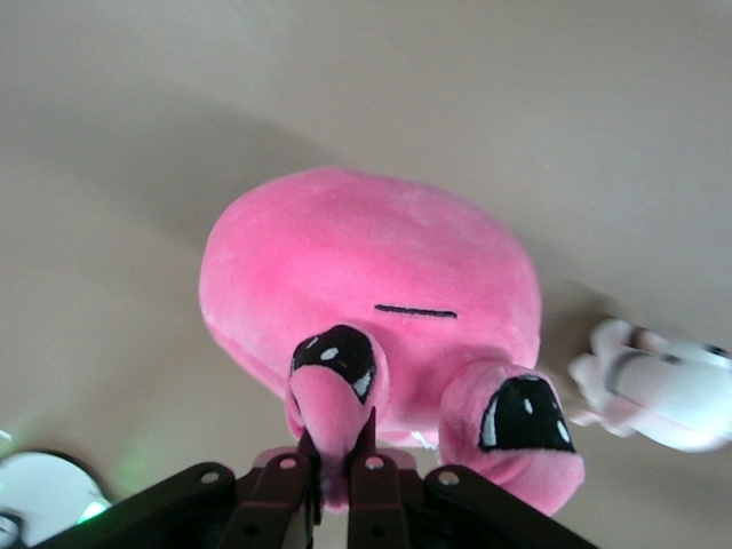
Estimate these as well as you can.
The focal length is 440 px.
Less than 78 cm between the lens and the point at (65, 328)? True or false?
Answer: true
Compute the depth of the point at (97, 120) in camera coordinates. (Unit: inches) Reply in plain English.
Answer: The point at (97, 120) is at a depth of 18.4 in.
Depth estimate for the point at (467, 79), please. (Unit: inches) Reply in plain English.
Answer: The range from the camera to the point at (467, 79) is 18.0 in.
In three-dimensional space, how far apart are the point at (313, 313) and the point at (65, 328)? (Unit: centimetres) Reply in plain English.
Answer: The actual distance between the point at (313, 313) and the point at (65, 328) is close to 49.7 cm.
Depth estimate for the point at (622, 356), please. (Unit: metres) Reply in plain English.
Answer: The camera is separated from the point at (622, 356) by 0.514 m.
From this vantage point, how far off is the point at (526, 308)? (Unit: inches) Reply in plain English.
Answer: The point at (526, 308) lies at roughly 9.0 in from the camera.
